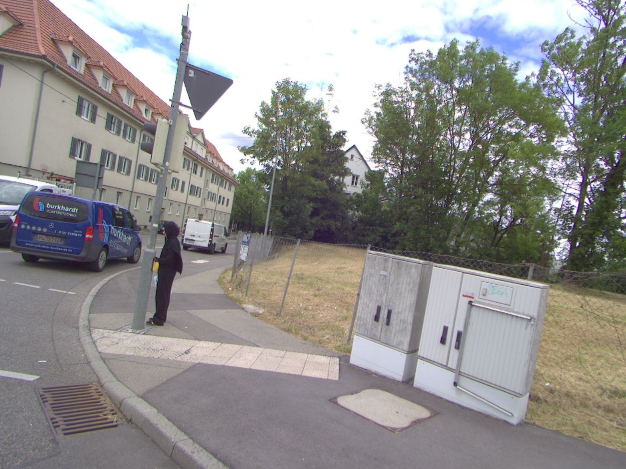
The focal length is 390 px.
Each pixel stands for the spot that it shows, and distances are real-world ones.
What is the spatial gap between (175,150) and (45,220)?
5674 millimetres

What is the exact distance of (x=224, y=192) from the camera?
75129 mm

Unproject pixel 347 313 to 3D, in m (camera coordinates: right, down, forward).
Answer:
(0.73, 1.59, 8.17)

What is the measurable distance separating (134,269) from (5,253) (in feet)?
11.5

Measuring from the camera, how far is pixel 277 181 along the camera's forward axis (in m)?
27.9

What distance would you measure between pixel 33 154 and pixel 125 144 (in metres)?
11.2

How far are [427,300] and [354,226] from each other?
31128 millimetres

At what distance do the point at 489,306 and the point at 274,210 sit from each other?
2339 centimetres

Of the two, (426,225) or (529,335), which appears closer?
(529,335)

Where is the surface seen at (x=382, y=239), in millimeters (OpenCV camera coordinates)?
(5974, 463, 33794)

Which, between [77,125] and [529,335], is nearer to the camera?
[529,335]

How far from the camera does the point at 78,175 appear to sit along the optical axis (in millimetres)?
27938

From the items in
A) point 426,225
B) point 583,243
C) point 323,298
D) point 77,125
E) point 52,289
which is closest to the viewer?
point 52,289

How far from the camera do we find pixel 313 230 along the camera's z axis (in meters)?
29.9

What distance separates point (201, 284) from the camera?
10.8 metres

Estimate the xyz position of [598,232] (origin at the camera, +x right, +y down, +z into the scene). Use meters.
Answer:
(12.14, -0.09, 16.55)

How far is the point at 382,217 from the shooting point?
3385 cm

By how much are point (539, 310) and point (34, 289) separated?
844 cm

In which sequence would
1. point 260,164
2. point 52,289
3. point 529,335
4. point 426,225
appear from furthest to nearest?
point 260,164, point 426,225, point 52,289, point 529,335

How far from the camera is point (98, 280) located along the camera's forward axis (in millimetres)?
9553

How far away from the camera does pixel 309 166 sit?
1216 inches

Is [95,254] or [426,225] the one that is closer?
[95,254]

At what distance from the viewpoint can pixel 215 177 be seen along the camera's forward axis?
6679 cm
